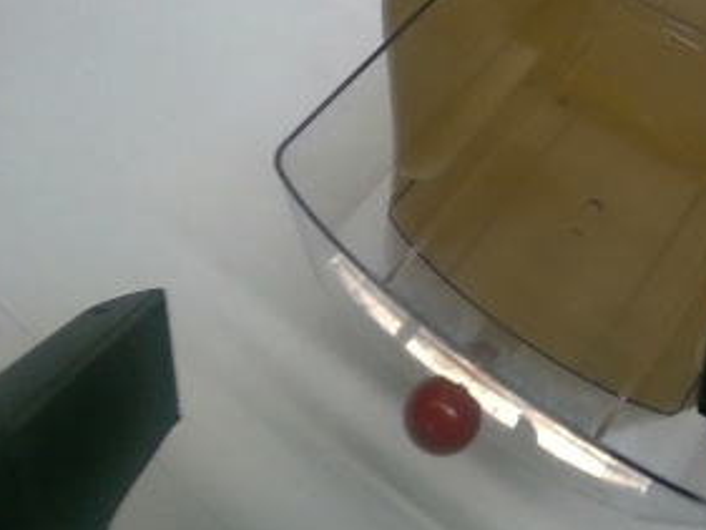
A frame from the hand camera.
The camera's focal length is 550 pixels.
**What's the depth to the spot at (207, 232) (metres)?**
Looks like 0.297 metres.

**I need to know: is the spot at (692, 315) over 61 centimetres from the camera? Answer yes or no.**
no

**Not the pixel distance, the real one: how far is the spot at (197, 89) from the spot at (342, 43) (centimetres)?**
About 9.3 centimetres apart.

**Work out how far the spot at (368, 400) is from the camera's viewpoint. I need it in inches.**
I'd estimate 10.1 inches.

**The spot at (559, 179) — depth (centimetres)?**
Approximately 27.6 centimetres.

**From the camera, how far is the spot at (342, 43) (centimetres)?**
Looks like 34.4 centimetres.

